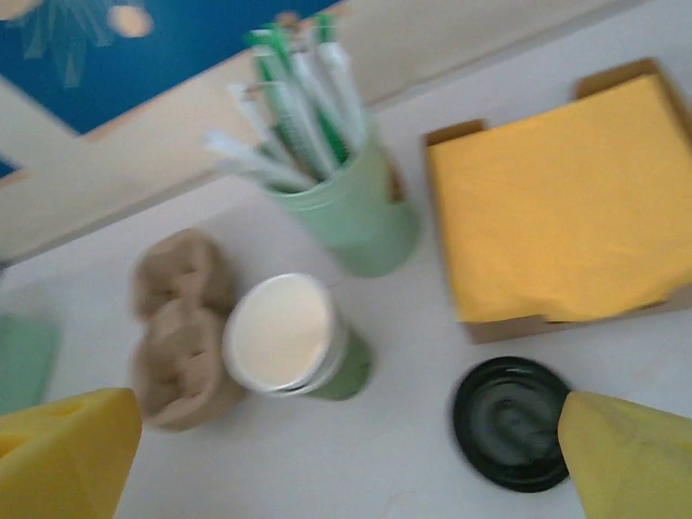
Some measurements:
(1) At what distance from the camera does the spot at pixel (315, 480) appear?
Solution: 37.7 centimeters
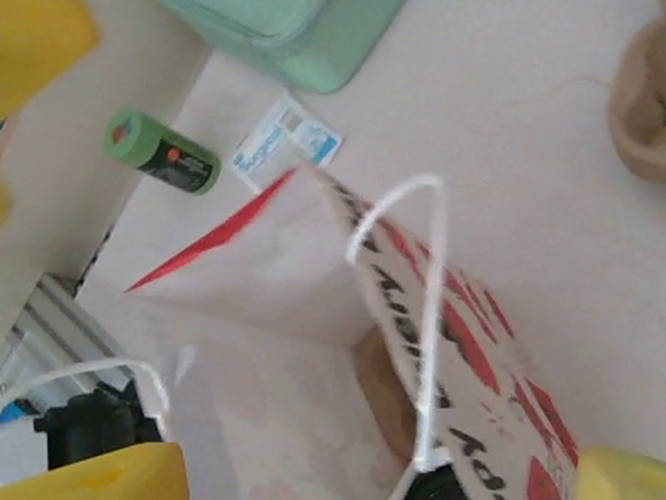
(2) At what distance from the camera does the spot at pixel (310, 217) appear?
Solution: 33.0 centimeters
